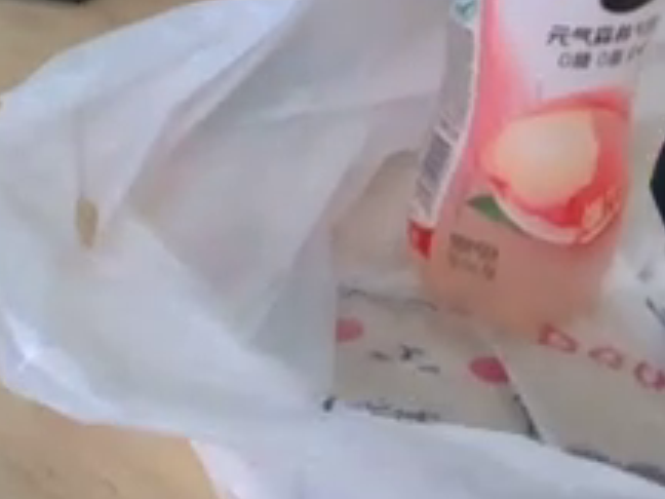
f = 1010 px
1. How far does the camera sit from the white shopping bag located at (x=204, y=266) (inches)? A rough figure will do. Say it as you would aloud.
thirteen inches
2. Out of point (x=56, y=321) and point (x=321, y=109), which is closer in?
point (x=56, y=321)
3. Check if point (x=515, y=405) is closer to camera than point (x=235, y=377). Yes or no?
no
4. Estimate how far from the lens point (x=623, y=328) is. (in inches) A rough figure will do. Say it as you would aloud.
fourteen inches
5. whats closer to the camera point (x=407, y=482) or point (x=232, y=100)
point (x=407, y=482)
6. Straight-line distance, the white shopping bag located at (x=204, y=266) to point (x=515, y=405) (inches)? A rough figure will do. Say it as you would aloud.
four inches
